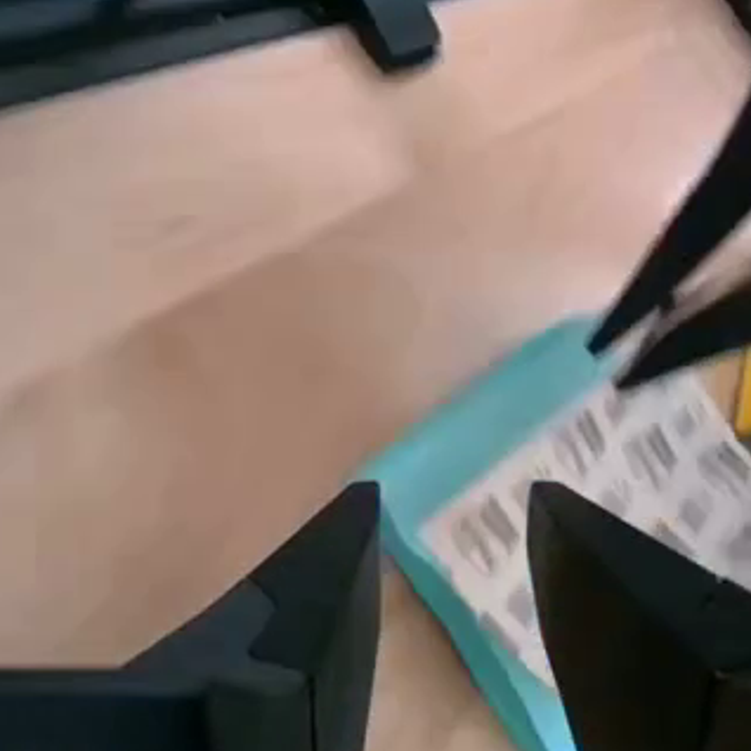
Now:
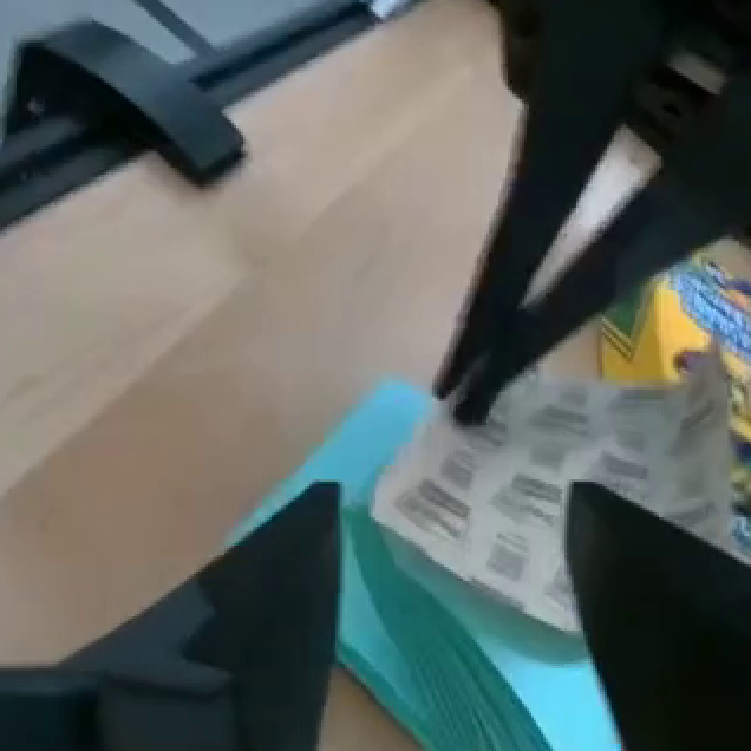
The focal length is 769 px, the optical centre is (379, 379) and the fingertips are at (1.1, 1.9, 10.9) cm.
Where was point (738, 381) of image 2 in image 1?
out of view
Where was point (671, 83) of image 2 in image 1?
out of view
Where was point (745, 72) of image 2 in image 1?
out of view
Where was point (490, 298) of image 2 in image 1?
[656, 268]
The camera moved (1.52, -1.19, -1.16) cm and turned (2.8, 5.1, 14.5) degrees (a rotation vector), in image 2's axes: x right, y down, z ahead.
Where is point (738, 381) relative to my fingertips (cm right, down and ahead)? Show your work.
Same point in image 1: out of view, so can't triangulate
Depth by eye ≈ 26.2 cm
Right of the camera = (x − centre x) × depth / focal length = (738 − 379) × 26.2 / 769 = 12.2 cm
Down from the camera = (y − centre y) × depth / focal length = (381 − 379) × 26.2 / 769 = 0.1 cm
Offset = (right, down, depth) − fingertips = (12.2, 0.1, 26.2) − (1.1, 1.9, 10.9) = (11.1, -1.8, 15.3) cm
Would closing now pinch that exact spot? no
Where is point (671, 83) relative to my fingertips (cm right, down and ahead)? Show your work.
Same point in image 1: out of view, so can't triangulate
Depth by eye ≈ 13.6 cm
Right of the camera = (x − centre x) × depth / focal length = (671 − 379) × 13.6 / 769 = 5.2 cm
Down from the camera = (y − centre y) × depth / focal length = (83 − 379) × 13.6 / 769 = -5.2 cm
Offset = (right, down, depth) − fingertips = (5.2, -5.2, 13.6) − (1.1, 1.9, 10.9) = (4.1, -7.1, 2.7) cm
Would closing now pinch that exact spot? no
